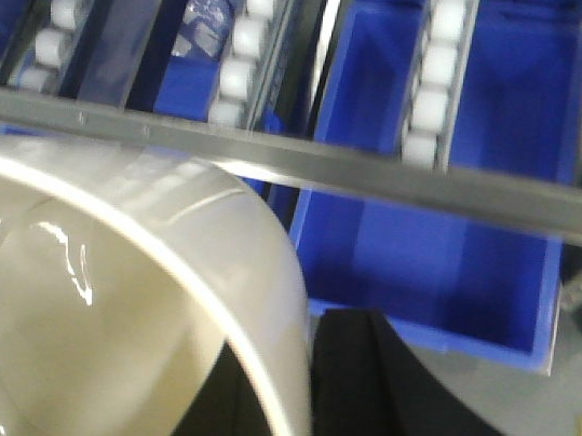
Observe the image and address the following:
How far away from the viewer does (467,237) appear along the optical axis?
885 mm

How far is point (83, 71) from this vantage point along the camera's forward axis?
0.456m

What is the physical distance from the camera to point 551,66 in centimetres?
85.8

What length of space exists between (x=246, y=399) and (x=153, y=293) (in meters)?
0.073

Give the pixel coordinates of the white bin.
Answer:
[91,319]

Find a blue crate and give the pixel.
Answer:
[446,233]

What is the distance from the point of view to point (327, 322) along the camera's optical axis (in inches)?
4.15

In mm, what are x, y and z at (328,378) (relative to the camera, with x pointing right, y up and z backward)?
(6, -26, -87)

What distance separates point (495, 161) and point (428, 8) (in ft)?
1.725

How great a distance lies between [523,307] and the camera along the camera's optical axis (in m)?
0.759

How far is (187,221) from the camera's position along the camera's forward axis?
0.094 meters

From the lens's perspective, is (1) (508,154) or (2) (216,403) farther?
(1) (508,154)

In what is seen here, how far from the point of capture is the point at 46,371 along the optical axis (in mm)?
152

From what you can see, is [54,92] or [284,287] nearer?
[284,287]

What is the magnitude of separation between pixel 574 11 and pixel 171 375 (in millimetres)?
851

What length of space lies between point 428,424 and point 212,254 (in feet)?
0.138

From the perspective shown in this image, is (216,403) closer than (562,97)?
Yes

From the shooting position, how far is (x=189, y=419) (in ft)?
0.251

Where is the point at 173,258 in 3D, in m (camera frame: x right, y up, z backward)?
(-0.018, -0.006, -0.081)

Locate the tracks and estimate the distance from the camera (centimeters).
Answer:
(435, 82), 37.7 centimeters
